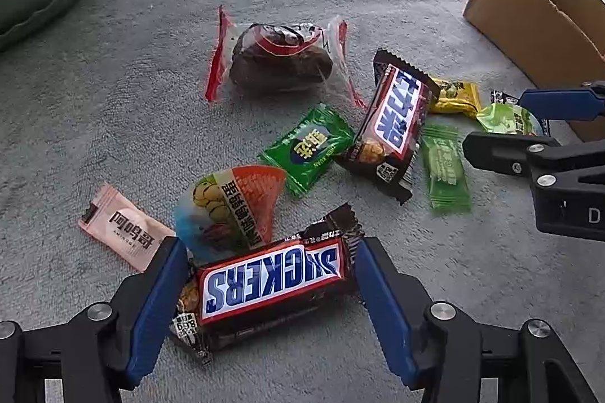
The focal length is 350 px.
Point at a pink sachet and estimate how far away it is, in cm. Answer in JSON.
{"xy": [113, 218], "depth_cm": 12.9}
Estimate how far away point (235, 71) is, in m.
0.154
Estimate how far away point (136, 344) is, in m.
0.066
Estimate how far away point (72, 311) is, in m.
0.111
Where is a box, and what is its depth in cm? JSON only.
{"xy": [539, 14], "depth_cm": 16.9}
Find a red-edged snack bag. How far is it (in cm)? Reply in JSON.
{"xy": [254, 58], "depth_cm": 15.1}
